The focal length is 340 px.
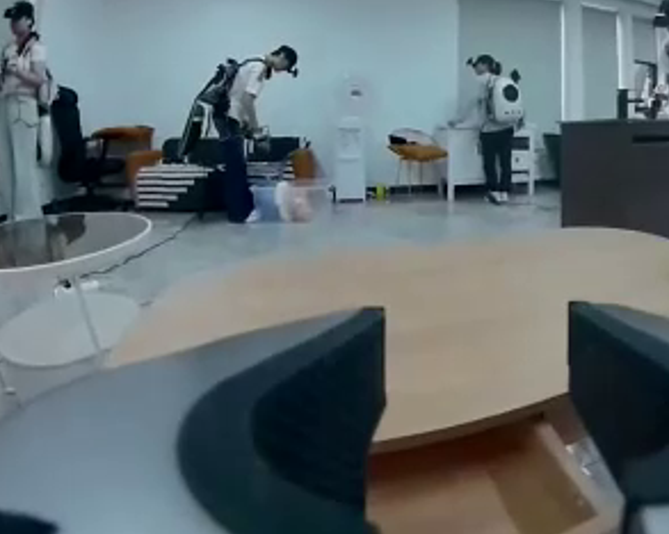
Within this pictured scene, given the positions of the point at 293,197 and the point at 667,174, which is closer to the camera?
the point at 667,174

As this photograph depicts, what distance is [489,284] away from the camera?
522 millimetres

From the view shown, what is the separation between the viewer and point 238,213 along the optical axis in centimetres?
278.8

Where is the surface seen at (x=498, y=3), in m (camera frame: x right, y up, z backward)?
(1.691, 2.967, -2.818)

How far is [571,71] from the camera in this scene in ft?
9.767

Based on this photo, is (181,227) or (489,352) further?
(181,227)

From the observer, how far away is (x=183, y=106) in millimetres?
3439

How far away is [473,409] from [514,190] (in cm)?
353.5

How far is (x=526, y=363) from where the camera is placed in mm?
333

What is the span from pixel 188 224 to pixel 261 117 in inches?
53.56

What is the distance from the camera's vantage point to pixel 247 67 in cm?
234.9

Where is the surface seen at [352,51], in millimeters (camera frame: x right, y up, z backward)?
(52, 2140, -3117)

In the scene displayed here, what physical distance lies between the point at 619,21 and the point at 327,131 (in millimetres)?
4154

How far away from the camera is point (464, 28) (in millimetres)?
2967

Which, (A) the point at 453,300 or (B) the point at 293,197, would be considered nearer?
(A) the point at 453,300

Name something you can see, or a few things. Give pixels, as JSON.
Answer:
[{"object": "open drawer", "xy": [487, 503]}]

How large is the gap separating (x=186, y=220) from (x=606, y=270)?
9.766 ft

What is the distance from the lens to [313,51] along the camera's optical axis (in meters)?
3.147
